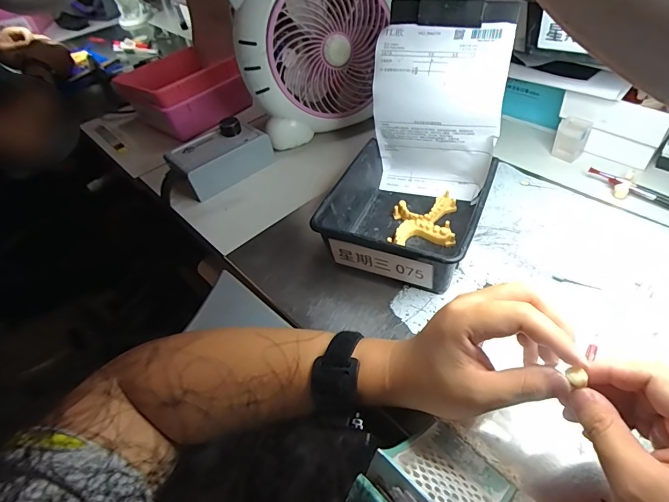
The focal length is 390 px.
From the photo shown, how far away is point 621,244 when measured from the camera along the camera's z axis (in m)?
0.40

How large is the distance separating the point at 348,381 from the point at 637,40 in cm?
25.5

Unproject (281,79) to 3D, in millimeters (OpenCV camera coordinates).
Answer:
(-74, -245, 572)

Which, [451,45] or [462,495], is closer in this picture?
[462,495]

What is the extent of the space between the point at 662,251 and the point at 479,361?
11.83 inches

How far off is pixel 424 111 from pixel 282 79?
235 millimetres

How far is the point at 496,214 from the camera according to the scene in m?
0.47

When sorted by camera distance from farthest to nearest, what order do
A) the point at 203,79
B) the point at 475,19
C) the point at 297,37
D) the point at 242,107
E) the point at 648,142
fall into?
the point at 242,107 > the point at 203,79 > the point at 297,37 > the point at 648,142 > the point at 475,19

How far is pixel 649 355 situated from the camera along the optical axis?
314 mm

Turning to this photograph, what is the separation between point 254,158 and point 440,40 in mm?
318

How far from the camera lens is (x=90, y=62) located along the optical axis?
1.03 metres

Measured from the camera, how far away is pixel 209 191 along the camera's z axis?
0.58 metres

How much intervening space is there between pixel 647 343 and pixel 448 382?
220 millimetres

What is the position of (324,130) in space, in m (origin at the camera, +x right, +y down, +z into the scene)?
(-0.015, -0.198, 0.650)

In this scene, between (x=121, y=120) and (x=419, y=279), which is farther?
(x=121, y=120)

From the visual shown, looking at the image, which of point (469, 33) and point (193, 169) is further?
point (193, 169)

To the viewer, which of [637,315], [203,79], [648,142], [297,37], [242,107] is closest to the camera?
[637,315]

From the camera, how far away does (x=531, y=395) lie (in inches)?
9.04

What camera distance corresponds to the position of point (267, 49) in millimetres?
540

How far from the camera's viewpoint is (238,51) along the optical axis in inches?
21.54

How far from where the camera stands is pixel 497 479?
10.73 inches

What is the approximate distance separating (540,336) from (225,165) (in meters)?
0.48

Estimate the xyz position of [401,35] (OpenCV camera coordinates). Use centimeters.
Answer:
(7.7, -24.5, 43.8)
